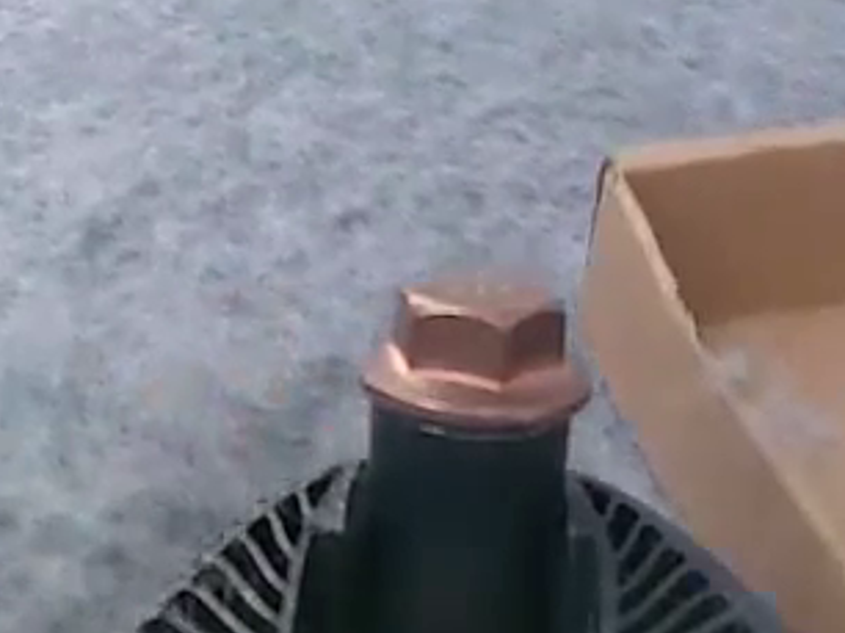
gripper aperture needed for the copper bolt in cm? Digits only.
1.7
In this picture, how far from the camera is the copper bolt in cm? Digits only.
10.4
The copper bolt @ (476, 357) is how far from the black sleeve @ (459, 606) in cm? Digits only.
2.2
